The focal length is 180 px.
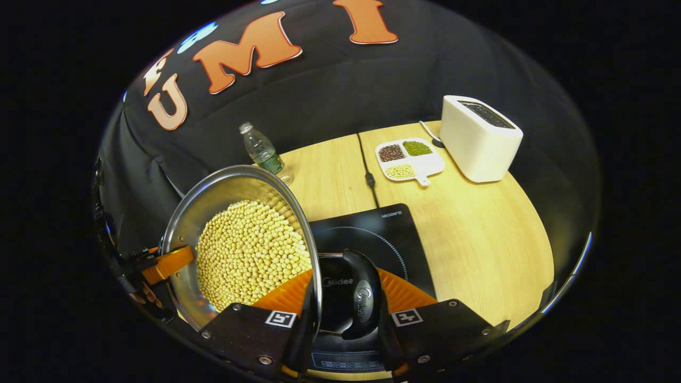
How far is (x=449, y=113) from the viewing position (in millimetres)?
304

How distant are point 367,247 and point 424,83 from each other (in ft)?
1.991

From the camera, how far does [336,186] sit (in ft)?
1.269

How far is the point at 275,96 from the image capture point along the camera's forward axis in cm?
43.0

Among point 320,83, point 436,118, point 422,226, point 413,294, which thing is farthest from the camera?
point 436,118

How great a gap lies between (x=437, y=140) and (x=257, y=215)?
1.640ft

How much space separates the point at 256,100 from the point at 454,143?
0.605 metres

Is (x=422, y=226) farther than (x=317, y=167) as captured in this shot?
No

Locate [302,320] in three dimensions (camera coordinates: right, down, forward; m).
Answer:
(-0.020, 0.073, 0.062)

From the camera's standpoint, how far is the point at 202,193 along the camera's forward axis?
16.1 centimetres

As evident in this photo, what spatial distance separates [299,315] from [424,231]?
27.3cm

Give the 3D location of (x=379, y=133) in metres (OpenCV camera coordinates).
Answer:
(0.121, -0.224, 0.504)

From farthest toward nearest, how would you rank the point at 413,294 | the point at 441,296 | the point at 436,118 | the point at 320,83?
the point at 436,118 > the point at 320,83 > the point at 441,296 > the point at 413,294

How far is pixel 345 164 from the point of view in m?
0.434

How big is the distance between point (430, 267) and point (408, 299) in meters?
0.198

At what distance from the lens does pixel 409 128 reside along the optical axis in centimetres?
49.2

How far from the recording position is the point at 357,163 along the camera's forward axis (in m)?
0.428

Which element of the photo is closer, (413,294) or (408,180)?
(413,294)

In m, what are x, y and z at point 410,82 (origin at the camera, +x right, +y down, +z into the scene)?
(0.231, -0.432, 0.414)

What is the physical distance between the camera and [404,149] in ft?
1.348

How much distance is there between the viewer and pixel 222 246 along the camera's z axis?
17.4cm

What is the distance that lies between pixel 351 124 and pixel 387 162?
0.862 feet
